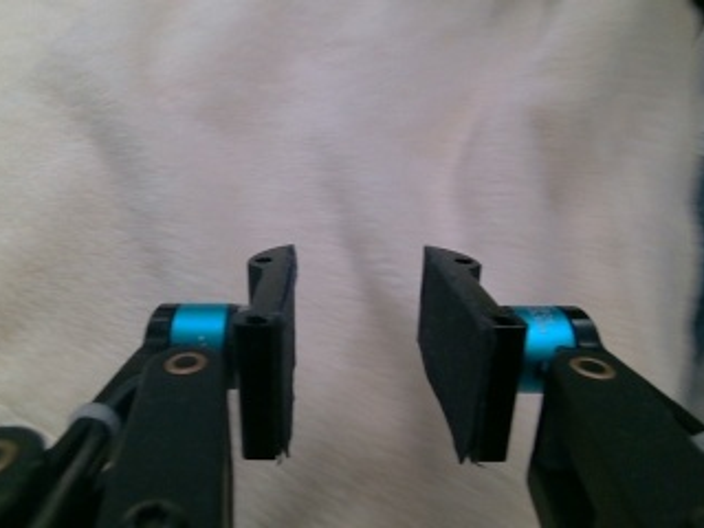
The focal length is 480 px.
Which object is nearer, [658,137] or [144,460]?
[144,460]

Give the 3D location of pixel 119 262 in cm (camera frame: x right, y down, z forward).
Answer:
(-8.4, 0.0, 16.7)

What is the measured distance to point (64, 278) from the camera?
16.2 centimetres

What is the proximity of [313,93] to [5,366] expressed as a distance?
170 millimetres

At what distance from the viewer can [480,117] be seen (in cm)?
22.4

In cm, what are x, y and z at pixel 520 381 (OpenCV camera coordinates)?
(2.8, 1.9, 8.1)

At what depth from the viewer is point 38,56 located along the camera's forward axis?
0.774 ft

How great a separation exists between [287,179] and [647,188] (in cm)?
14.6

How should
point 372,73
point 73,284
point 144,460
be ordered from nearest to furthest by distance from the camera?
point 144,460 < point 73,284 < point 372,73

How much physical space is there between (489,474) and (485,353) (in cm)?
7.6

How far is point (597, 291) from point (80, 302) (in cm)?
17.9

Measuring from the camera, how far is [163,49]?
0.244m

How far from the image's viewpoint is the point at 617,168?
206mm

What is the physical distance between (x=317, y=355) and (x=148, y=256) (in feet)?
0.240

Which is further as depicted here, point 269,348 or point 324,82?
point 324,82

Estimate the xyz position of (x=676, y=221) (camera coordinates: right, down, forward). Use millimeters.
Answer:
(128, -17, 199)

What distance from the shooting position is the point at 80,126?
0.207 m

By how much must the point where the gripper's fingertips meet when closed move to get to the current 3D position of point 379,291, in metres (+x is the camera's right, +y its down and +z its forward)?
(0.009, 0.002, 0.053)

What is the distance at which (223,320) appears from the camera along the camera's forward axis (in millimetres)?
82

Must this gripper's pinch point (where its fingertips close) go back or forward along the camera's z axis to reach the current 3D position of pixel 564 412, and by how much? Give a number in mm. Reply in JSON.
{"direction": "back", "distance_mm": 46}

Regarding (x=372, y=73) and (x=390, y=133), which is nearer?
(x=390, y=133)

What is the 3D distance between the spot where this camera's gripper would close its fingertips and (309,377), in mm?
46

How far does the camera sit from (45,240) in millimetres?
170

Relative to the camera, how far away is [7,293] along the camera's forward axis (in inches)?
6.17

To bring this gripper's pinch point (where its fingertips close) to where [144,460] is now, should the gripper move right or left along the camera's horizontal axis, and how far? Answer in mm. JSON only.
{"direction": "left", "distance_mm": 23}

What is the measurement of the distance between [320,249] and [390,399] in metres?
0.060

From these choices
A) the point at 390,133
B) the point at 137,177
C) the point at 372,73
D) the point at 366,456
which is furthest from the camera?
the point at 372,73
